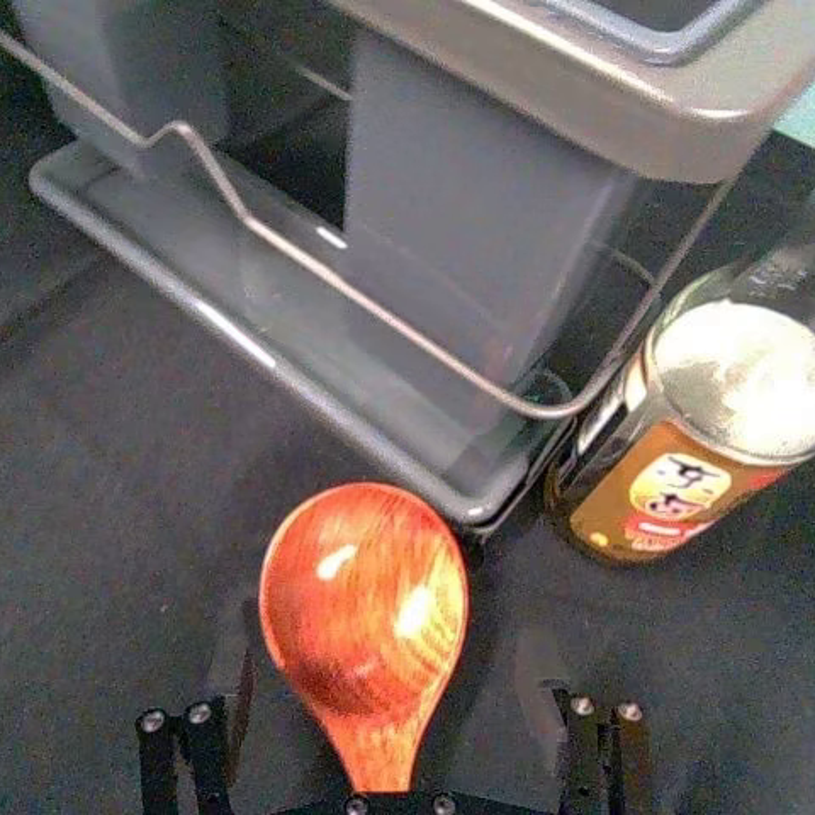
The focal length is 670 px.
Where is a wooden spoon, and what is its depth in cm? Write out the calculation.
Pixel: (365, 595)
Edges: (262, 637), (466, 637)
Size in the image = 466 − 262 = 204 px
Real size ≈ 5.7 cm
Depth = focal length × real size / size in the image = 670 × 5.7 / 204 = 18.7 cm
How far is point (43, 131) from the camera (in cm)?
28.8
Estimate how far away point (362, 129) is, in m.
0.14
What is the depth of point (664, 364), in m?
0.16
